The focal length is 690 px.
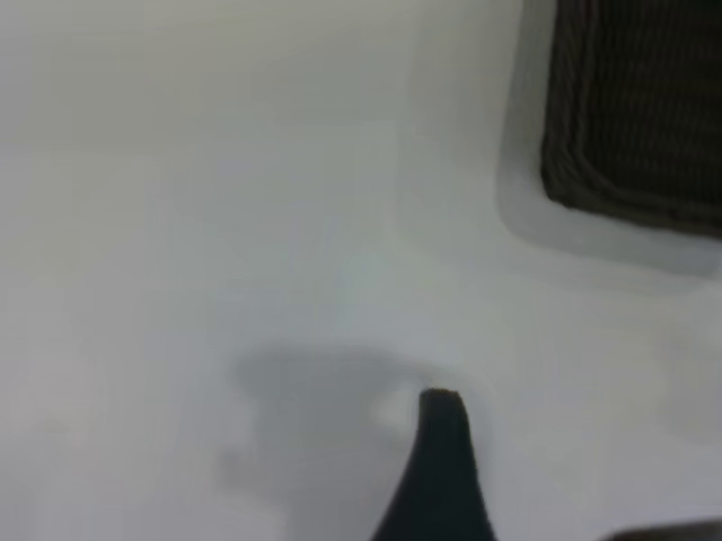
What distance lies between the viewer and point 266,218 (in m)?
0.458

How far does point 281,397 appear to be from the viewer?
0.443m

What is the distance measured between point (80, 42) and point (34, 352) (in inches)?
8.25

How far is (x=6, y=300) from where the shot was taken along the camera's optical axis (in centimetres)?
44.8

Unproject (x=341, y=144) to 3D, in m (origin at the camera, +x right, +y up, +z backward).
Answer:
(-0.018, 0.090, -0.465)

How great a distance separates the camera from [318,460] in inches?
17.25

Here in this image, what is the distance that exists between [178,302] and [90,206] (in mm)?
86

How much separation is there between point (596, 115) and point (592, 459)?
0.222 meters

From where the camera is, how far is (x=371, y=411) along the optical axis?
0.443 m

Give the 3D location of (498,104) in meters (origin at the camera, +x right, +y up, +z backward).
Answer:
(0.087, 0.118, -0.470)

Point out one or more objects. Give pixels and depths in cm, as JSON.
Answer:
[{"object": "black basket", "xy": [632, 113], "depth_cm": 45.4}]

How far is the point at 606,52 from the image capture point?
45.9 centimetres

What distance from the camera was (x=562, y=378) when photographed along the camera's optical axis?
44.7cm

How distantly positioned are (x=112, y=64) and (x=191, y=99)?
58 mm

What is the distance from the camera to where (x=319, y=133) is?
0.465m
